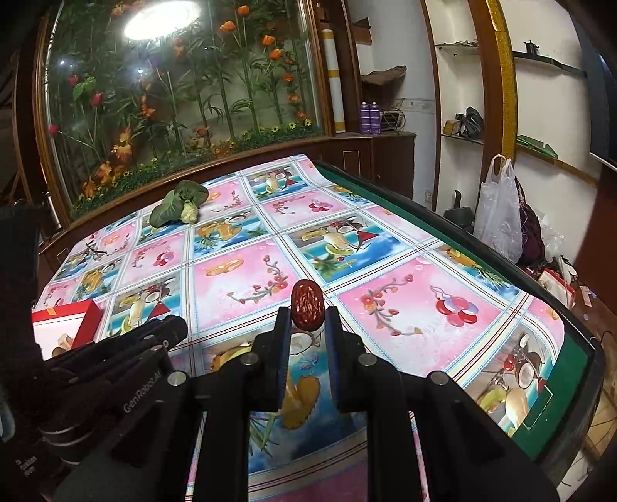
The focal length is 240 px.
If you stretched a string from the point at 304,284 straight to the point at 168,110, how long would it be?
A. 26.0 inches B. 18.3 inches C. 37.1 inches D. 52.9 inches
D
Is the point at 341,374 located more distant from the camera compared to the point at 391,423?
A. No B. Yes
B
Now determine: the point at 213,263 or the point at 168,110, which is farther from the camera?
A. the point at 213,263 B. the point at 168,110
B
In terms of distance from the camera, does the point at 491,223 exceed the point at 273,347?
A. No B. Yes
B
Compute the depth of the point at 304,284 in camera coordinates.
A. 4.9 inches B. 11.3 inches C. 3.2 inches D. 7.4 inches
A
